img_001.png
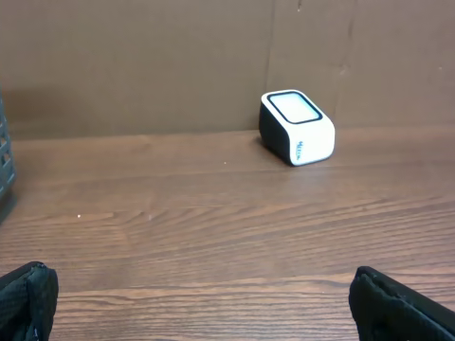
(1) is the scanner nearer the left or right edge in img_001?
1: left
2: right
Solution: 2
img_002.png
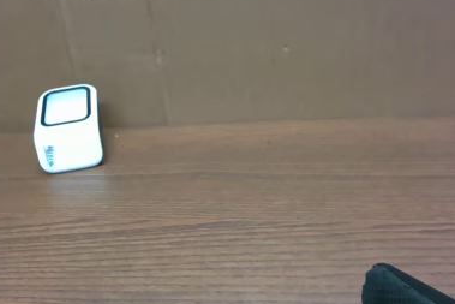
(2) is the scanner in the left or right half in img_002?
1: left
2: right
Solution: 1
